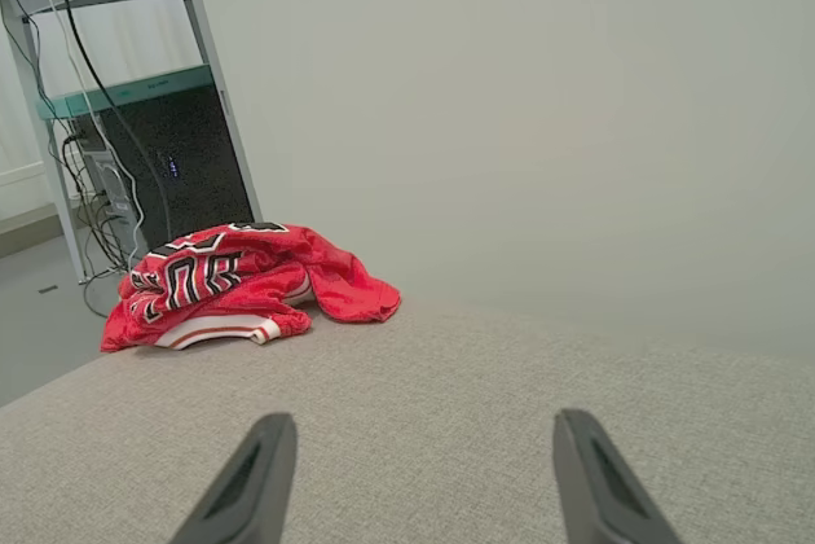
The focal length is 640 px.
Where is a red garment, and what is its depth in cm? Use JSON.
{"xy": [212, 288], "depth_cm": 46.9}
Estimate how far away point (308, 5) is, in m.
0.80
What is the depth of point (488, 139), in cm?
72.3
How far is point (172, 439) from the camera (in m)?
0.37
